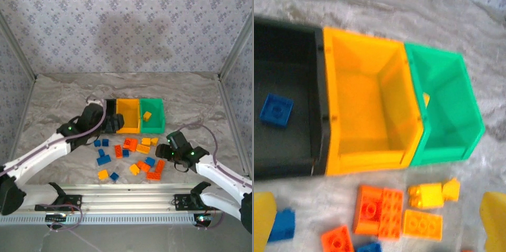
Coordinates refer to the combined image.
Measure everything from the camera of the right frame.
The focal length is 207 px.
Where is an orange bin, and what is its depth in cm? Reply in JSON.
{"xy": [372, 158], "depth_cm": 26.8}
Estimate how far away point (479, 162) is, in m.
0.404
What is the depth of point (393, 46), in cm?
29.9
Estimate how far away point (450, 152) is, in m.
0.326
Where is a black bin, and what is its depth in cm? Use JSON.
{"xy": [267, 169], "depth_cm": 21.9}
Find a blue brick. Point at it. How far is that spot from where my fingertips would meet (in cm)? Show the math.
Where the fingertips would meet: at (377, 203), depth ≈ 9.3 cm
Blue brick: at (276, 110), depth ≈ 26.0 cm
Ahead = object depth − fingertip depth = 26.0 − 9.3 = 16.7 cm
Right of the fingertips ≈ -12.6 cm
Down from the fingertips ≈ -5.5 cm
Total distance = √(ahead² + right² + down²) = √(16.7² + (-12.6)² + (-5.5)²) = 21.6 cm
